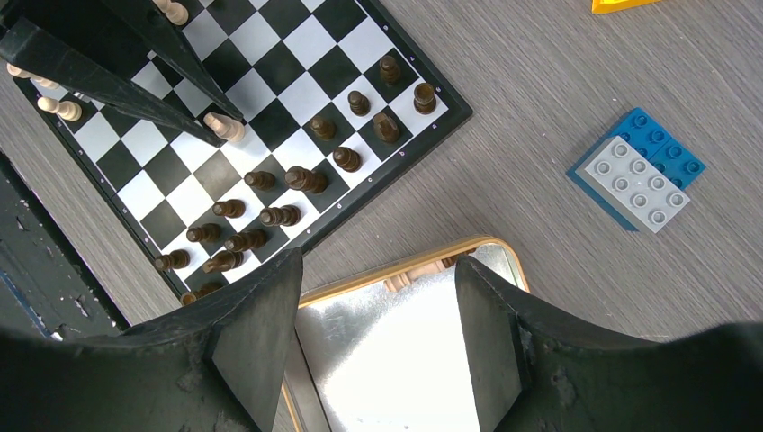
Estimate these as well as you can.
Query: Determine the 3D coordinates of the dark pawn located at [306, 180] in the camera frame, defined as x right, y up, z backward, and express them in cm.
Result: (-5.2, 2.5, -26.2)
